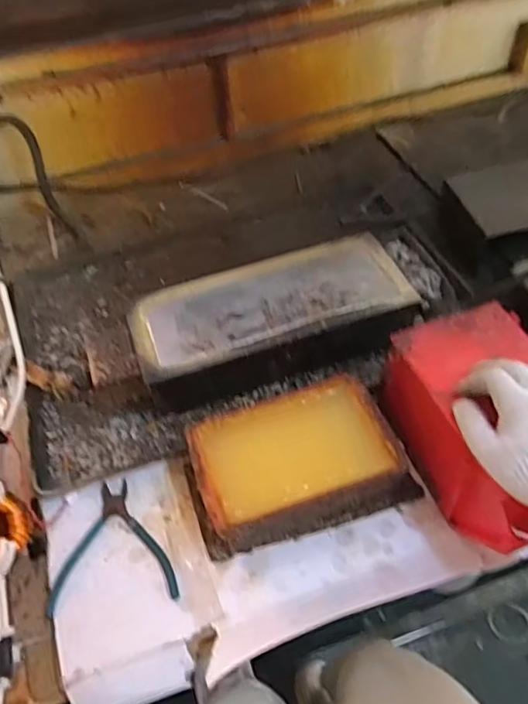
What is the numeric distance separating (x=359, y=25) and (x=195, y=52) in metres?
0.306

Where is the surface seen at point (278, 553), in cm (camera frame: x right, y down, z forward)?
(1.4, 20.4, 57.0)

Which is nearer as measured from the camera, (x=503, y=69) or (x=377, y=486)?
(x=377, y=486)

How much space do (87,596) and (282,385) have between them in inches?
12.54

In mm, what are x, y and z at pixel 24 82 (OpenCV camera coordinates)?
(-380, -428, 896)

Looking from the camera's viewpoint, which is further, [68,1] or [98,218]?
[98,218]

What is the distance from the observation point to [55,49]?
885 millimetres

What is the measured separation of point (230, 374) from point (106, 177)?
0.547 m

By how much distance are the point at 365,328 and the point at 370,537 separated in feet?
0.847

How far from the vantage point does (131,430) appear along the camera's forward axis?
26.81 inches

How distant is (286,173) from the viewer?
1.047 metres

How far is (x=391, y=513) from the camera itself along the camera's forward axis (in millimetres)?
593

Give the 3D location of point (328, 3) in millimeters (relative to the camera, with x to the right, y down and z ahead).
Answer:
(111, -601, 974)

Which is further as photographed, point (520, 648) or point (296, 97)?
point (520, 648)

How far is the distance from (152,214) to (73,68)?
25.8cm

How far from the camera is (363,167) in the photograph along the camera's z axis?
41.42 inches

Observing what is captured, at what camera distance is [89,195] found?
1.065 meters

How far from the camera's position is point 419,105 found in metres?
1.151

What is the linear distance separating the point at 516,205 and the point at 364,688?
2.094 feet

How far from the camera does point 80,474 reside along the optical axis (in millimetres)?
646

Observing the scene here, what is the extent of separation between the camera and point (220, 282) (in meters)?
0.729

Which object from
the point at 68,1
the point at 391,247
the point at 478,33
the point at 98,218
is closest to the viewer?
the point at 391,247

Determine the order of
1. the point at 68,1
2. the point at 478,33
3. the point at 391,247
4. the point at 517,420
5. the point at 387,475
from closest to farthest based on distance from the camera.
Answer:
the point at 517,420 → the point at 387,475 → the point at 391,247 → the point at 68,1 → the point at 478,33
